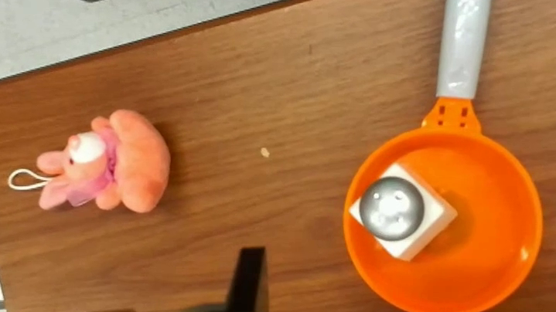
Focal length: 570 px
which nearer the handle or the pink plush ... The handle.
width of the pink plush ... 4.8 cm.
